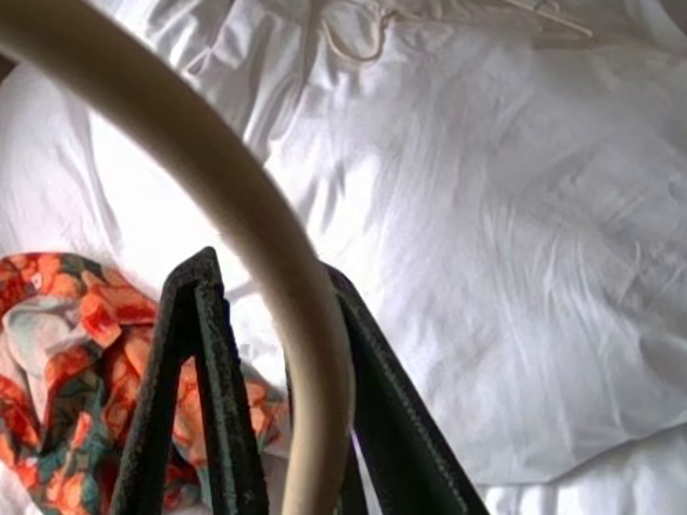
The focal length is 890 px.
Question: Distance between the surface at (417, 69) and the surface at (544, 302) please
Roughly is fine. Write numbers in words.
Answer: Twenty-four centimetres.

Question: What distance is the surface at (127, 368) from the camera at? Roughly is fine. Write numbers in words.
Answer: Eighty-three centimetres.

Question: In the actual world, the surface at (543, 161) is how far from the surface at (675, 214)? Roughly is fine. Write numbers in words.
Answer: Twelve centimetres.

